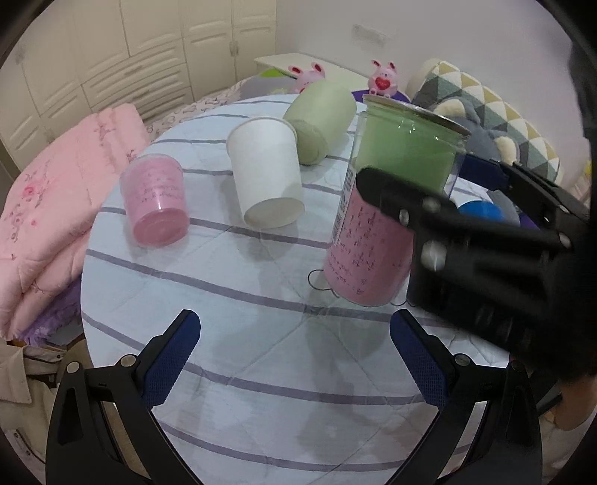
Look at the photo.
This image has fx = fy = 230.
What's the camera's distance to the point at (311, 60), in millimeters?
1183 millimeters

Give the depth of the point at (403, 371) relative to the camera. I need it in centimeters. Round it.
15 centimeters

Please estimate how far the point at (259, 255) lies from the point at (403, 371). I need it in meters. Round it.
0.15 meters

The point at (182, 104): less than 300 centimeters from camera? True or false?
True

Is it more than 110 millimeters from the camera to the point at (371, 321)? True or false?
True

